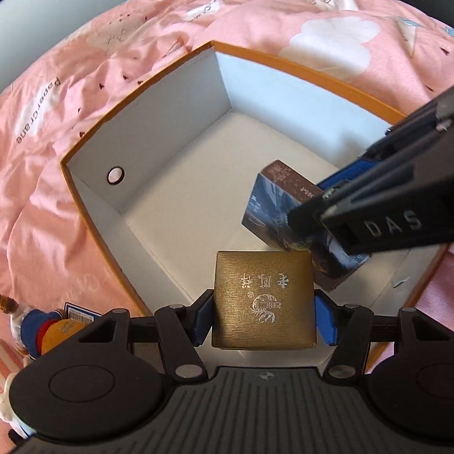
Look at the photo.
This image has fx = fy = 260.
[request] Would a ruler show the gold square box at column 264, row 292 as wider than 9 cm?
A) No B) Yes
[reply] A) No
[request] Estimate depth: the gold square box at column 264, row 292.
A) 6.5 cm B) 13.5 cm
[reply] B) 13.5 cm
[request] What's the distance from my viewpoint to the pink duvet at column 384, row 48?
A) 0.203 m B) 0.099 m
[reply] A) 0.203 m
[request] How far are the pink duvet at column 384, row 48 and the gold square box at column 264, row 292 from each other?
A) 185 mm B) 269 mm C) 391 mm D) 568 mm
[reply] B) 269 mm
